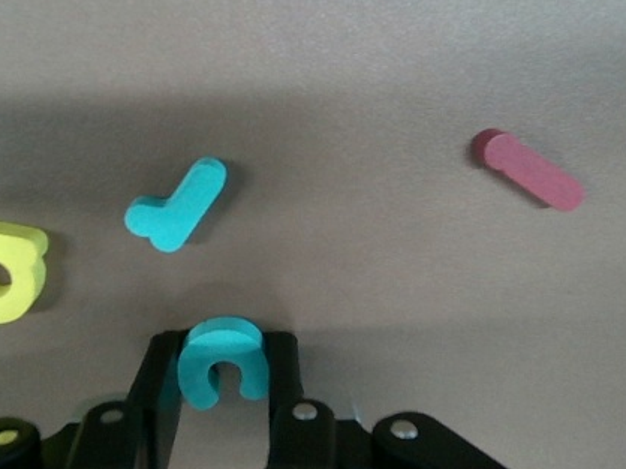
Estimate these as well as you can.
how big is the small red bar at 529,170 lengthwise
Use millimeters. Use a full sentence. Measured along its longest side, the small red bar at 529,170 is about 30mm.
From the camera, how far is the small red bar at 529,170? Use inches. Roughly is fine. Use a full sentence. The distance from the camera to the small red bar at 529,170 is 6in.
